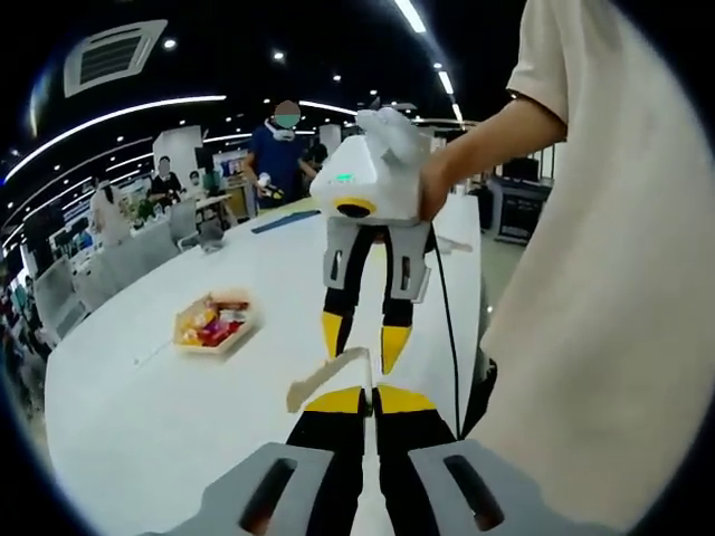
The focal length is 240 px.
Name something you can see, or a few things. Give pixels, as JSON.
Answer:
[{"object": "beige sleeve", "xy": [543, 69]}]

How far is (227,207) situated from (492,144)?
3.580 metres

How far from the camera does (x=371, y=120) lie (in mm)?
127

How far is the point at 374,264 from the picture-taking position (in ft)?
2.154

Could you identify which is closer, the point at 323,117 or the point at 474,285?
the point at 474,285

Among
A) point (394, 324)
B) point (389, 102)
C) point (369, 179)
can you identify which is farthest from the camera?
point (389, 102)

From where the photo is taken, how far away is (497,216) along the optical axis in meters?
2.602

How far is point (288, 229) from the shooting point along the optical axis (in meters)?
1.005

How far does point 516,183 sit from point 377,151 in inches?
134.19

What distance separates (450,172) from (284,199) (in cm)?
155.9

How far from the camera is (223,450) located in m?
0.210

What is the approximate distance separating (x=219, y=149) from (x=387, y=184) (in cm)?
615.4

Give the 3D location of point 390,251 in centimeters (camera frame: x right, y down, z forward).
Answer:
(2.2, -2.0, 19.7)

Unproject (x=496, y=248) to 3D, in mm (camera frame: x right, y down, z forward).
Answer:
(1585, -326, 2509)

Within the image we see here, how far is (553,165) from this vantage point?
325.5cm

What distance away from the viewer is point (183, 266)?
2.435 feet

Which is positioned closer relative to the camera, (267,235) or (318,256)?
(318,256)

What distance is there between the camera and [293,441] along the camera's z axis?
6.0 cm
